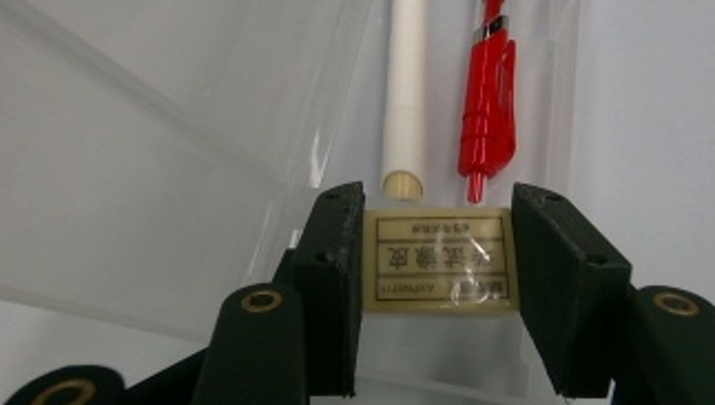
(1) Which one is closer up, the small cream eraser seen at 439,275 or the red pen seen at 488,91?
Solution: small cream eraser
(2) what depth is the white stick-like pen seen at 406,67 at
I need it in centimeters. Digits only.
Solution: 15.1
(3) What's the camera depth reading for the spot at 83,78 (centimeters)? Digits only.
Solution: 18.4
(4) Which is closer to the camera if you compare the spot at 364,213 and the spot at 3,7?
Solution: spot at 364,213
(5) i need the depth for the spot at 191,299
I need it in centimeters. Digits only.
Solution: 14.6
(6) Please give distance of the white stick-like pen seen at 406,67 from the spot at 3,7. I need it in centimeters. Digits only.
Solution: 17.2
